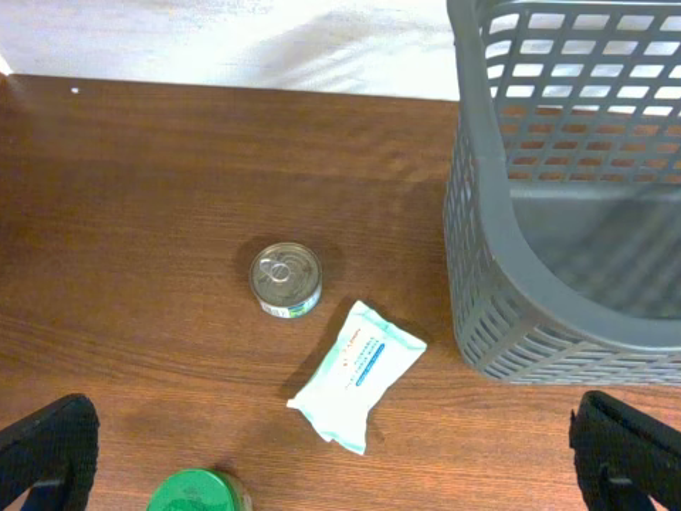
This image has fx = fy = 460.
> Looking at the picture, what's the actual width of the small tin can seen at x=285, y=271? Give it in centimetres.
My estimate is 7.4 cm.
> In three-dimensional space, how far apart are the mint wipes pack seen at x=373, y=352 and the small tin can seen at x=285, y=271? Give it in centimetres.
The distance is about 12.4 cm.
